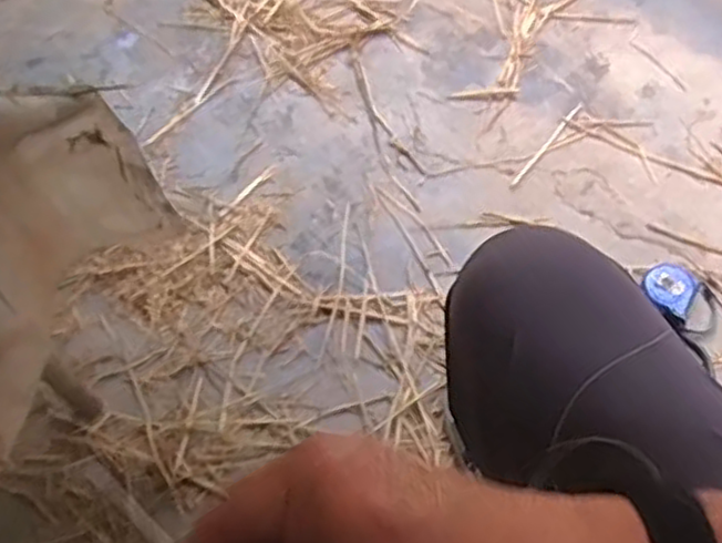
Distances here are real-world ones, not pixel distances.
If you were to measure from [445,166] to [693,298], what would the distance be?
394 mm

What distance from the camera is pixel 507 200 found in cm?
111.2

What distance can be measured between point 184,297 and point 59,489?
0.27 meters

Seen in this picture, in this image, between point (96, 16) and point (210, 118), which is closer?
point (210, 118)

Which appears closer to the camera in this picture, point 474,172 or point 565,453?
point 565,453

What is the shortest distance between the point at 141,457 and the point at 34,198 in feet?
1.14

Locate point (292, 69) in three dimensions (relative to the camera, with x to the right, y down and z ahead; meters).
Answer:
(-0.109, -0.325, 1.249)

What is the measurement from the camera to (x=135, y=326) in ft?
3.39

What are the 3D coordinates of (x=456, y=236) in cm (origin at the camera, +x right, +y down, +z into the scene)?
(13.4, -4.9, 108.2)

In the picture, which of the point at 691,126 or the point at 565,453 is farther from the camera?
the point at 691,126

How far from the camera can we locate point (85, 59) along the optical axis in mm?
1285

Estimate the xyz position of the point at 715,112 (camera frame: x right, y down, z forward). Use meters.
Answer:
(0.549, -0.245, 1.173)

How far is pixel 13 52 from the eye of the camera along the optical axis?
1.30 m

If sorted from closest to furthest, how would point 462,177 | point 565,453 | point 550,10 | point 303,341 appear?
point 565,453
point 303,341
point 462,177
point 550,10

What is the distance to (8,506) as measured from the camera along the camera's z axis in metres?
0.94

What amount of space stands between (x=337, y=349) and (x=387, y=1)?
66.2 cm

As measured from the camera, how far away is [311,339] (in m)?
1.01

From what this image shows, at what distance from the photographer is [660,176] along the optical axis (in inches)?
44.31

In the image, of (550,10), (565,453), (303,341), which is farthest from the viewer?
(550,10)

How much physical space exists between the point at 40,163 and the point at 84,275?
0.37 metres

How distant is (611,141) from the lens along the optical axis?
1161 millimetres

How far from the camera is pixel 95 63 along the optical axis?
1.28 meters

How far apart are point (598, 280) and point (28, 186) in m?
0.52
